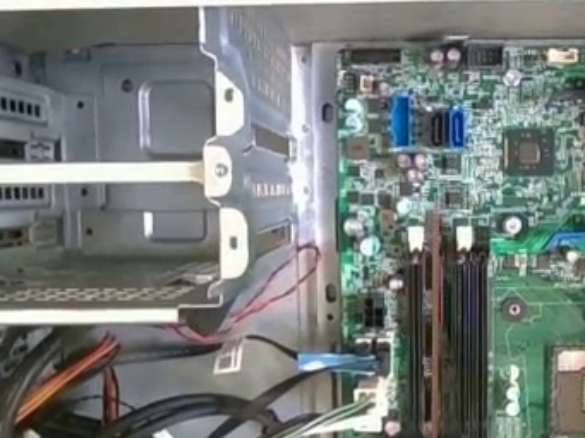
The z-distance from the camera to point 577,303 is 29.8 cm.
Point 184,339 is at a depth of 33.6 cm.
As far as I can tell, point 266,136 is 24.4 cm from the camera.
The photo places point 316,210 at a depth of 32.4 cm.
